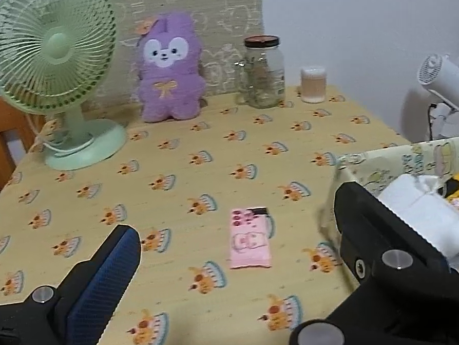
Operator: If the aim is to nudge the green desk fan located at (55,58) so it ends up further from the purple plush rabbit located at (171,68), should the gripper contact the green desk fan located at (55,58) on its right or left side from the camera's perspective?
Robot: Right
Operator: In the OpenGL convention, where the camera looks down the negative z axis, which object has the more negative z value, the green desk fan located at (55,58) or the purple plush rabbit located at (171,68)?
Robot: The purple plush rabbit
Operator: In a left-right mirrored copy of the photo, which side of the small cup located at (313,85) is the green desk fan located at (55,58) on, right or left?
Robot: Right
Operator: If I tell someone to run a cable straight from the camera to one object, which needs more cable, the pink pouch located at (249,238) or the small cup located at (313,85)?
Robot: The small cup
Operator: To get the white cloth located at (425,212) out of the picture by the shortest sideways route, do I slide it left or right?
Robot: Right
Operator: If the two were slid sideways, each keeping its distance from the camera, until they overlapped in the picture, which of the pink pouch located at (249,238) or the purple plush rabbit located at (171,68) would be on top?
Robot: The pink pouch
